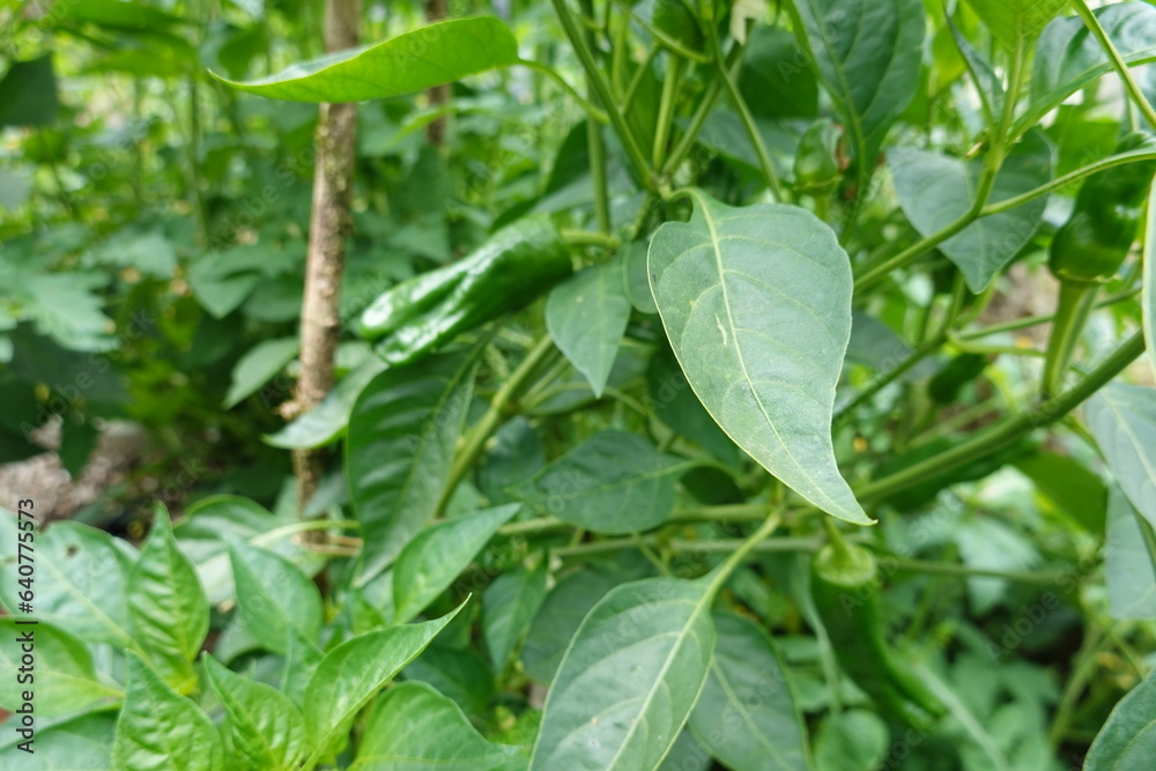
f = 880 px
> Jaw opening for the green chili pepper at 467,291 (millimeters)?
Somewhere near 24 mm.
> Tell me how far into the scene the large green leaf at 764,332 sits, measured from the camera. Report lengths in millimeters.
Its depth is about 226 mm.
> Before I go further, how long is the large green leaf at 764,332 (millimeters)?
Around 89 mm, longest side.
